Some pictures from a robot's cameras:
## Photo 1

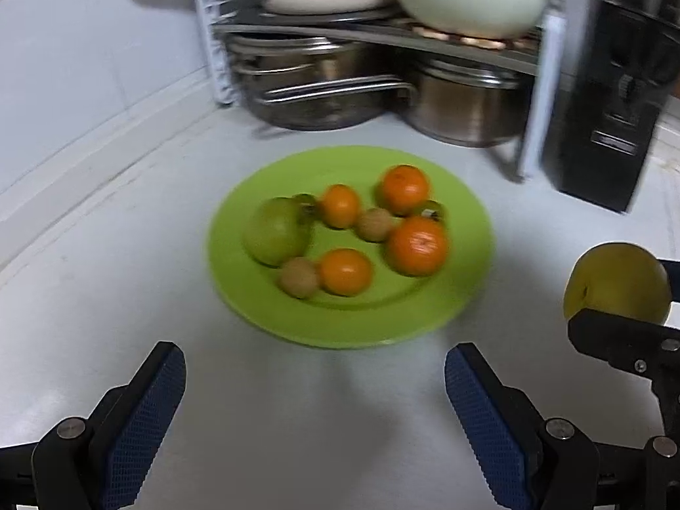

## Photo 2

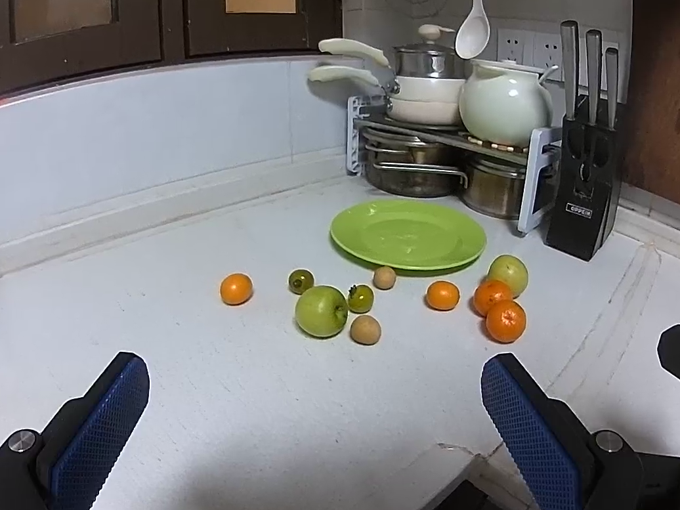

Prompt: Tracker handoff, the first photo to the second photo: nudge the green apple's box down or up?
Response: down

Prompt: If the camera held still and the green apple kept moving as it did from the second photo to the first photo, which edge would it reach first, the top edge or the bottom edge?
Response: the top edge

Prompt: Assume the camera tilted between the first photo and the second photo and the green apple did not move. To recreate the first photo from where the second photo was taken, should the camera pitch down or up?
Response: down

